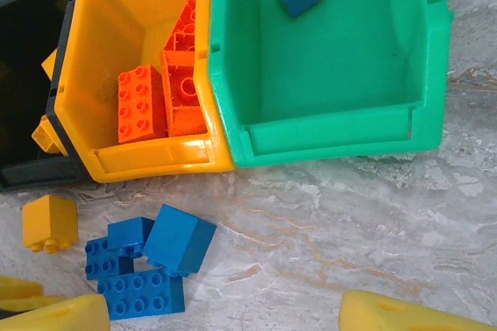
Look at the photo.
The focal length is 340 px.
Q1. Current distance from fingertips to the green container located at 344,79, in inches?
A1. 8

Q2. what's the side-to-side gap from the fingers to the black container located at 10,91
Use inches. Use signs: + is right.
A2. -8

Q3. Give the lateral move that would center the gripper on the red-orange lego located at 185,116. Use inches. Use signs: + is right.
A3. -1

Q4. The yellow-orange container located at 126,12 is the target. How far do I shift sideways and vertically to align, in inches? Use signs: + is right and down.
A4. -3, -3

Q5. in the cam frame, jaws up or down toward the red-orange lego located at 185,116
A5. up

